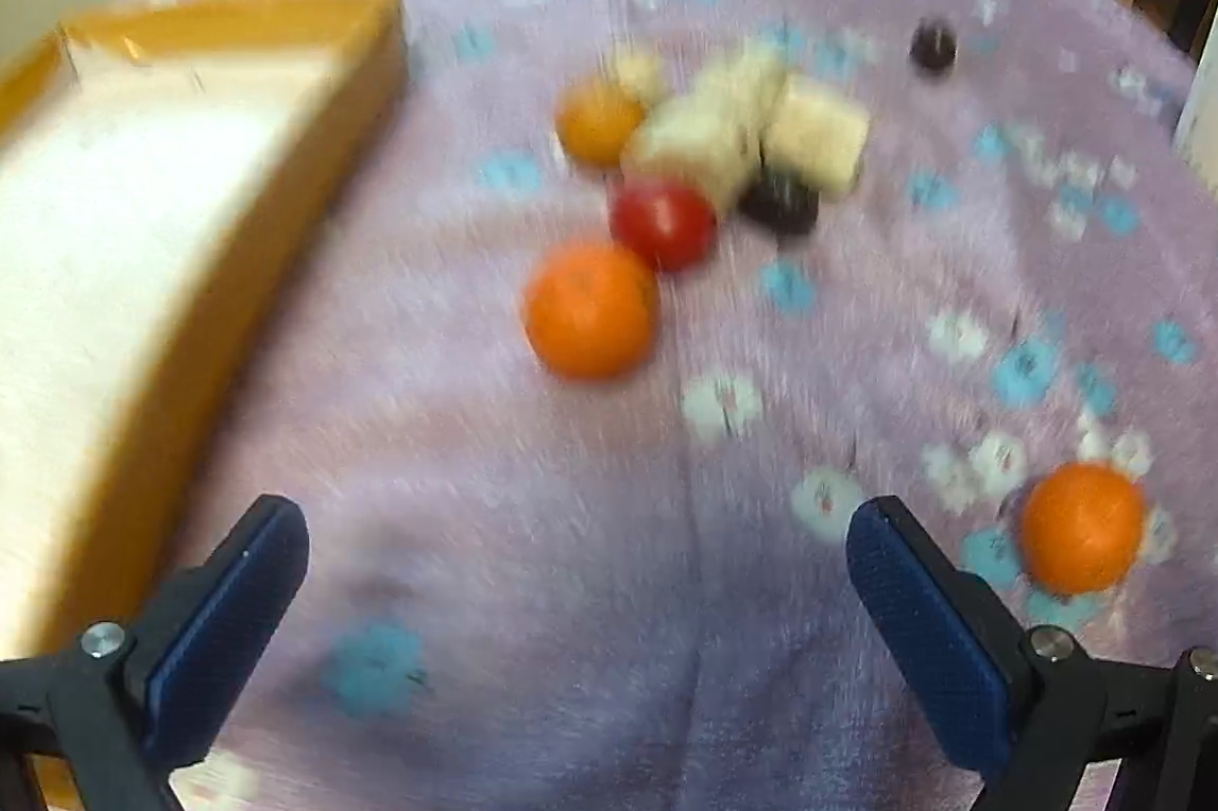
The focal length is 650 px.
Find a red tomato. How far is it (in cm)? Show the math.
Location: (658, 219)
Edges: (611, 226), (716, 226)
Span in the image = 716 − 611 = 105 px
Physical span ≈ 3.0 cm
Distance = focal length × physical span / span in the image = 650 × 3.0 / 105 = 18.6 cm
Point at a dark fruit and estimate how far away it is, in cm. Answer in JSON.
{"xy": [783, 205], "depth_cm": 19.3}
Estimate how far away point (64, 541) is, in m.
0.098
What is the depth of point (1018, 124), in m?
0.256
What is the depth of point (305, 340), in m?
0.179
